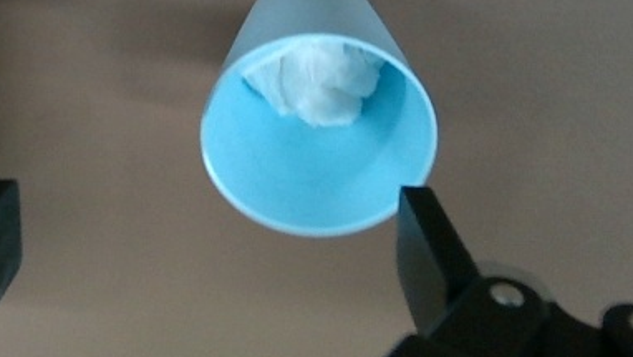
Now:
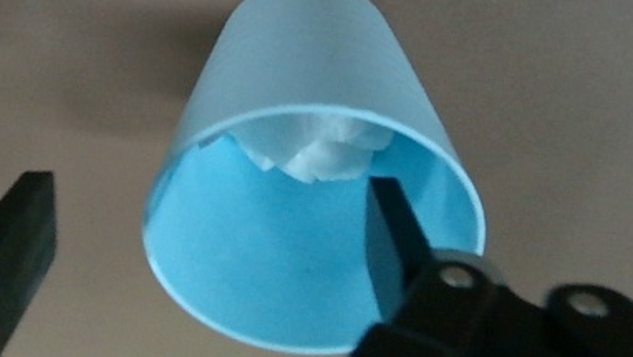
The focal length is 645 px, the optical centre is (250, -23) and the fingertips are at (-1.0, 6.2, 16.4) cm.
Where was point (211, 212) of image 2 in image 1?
[242, 146]
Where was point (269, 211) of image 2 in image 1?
[285, 145]
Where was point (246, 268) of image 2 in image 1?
[269, 181]
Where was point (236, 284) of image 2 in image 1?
[263, 191]
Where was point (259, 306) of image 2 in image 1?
[278, 202]
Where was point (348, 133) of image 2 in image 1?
[343, 80]
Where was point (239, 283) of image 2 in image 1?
[265, 190]
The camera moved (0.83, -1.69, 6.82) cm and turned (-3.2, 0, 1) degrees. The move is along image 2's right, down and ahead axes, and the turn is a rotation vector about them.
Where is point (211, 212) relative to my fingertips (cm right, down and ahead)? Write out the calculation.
Match in image 1: (242, 146)
Lens distortion: small
With the camera's turn undone = (242, 146) rotated by (3.2, 0, -1) degrees = (245, 108)
Parallax in y = 108 - 212 = -104 px
Pixels from centre = 108 - (-23) = 131 px
Depth = (focal length × move down - pixels from centre × move ahead) / parallax = (645 × (-1.69) - 131 × 6.82) / (-104) = (-1090.05 - 893.42) / (-104) = -1983.47 / (-104) = 19.1 cm
Right of the camera = (x - centre x) × depth / focal length = (211 - 250) × 19.1 / 645 = -1.2 cm
Down from the camera = (y - centre y) × depth / focal length = (212 - (-23)) × 19.1 / 645 = 7.0 cm
From the fingertips = (right, down, depth) - fingertips = (-1.2, 7.0, 19.1) - (-1.0, 6.2, 16.4) = (-0.2, 0.8, 2.7) cm
Between the fingers? no
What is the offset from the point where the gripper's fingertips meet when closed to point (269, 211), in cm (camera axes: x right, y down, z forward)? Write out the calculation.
Match in image 1: (285, 145)
Lens distortion: small
With the camera's turn undone = (285, 145) rotated by (3.2, 0, -1) degrees = (287, 106)
Parallax in y = 106 - 211 = -105 px
Pixels from centre = 106 - (-23) = 129 px
Depth = (focal length × move down - pixels from centre × move ahead) / parallax = (645 × (-1.69) - 129 × 6.82) / (-105) = (-1090.05 - 879.78) / (-105) = -1969.83 / (-105) = 18.8 cm
Right of the camera = (x - centre x) × depth / focal length = (269 - 250) × 18.8 / 645 = 0.6 cm
Down from the camera = (y - centre y) × depth / focal length = (211 - (-23)) × 18.8 / 645 = 6.8 cm
From the fingertips = (right, down, depth) - fingertips = (0.6, 6.8, 18.8) - (-1.0, 6.2, 16.4) = (1.6, 0.6, 2.4) cm
Between the fingers? no
